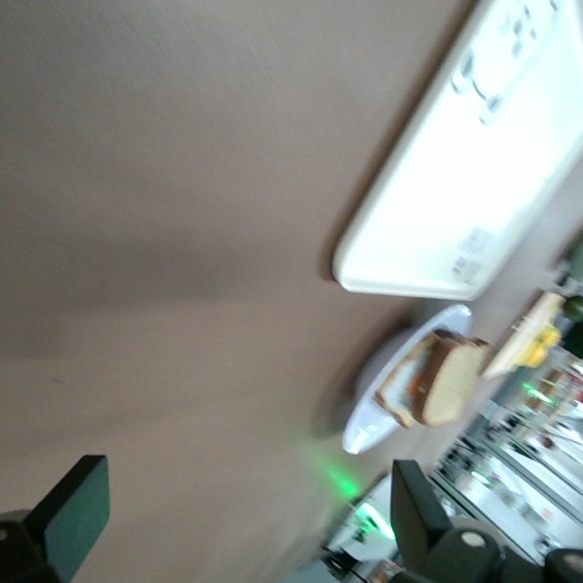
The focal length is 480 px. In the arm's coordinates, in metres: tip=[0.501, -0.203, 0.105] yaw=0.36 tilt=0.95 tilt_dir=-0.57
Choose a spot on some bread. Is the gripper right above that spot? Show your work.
Bread: pixel (448, 374)
Going straight down, the gripper lands at: (102, 306)
Gap right in the picture: about 0.319 m
Gap up in the picture: about -0.297 m
Picture right, in the arm's axes = (cos(yaw), sin(yaw)) = (cos(0.36), sin(0.36)) = (0.936, 0.352)
Picture up, in the arm's axes = (-sin(yaw), cos(yaw)) = (-0.352, 0.936)
Move = gap right * picture right + gap up * picture up = 0.319 * (0.936, 0.352) + (-0.297) * (-0.352, 0.936) = (0.403, -0.166) m
New position = tip + move = (0.501, -0.203) + (0.403, -0.166) = (0.904, -0.369) m
Distance to move = sqrt(0.403^2 + (-0.166)^2) = 0.436 m
Lined up (within 0.02 m)? 0.436 >= 0.02, so no
